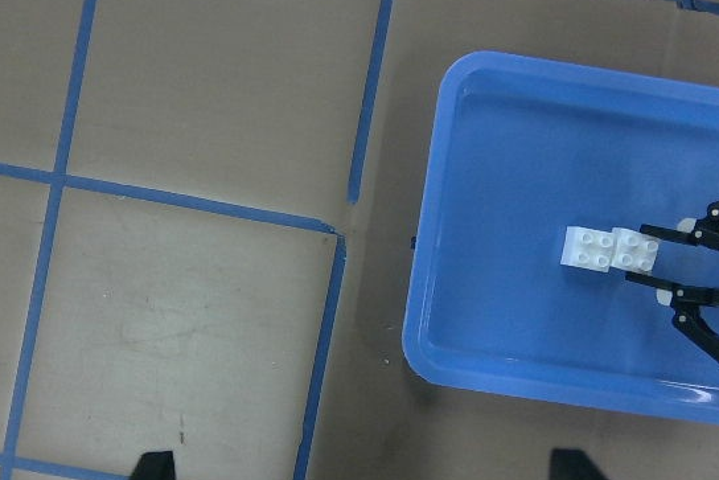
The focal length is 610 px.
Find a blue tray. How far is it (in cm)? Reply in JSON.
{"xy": [547, 147], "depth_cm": 51.2}
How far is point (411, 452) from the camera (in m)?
0.516
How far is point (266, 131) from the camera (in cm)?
51.0
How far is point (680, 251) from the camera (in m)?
0.515
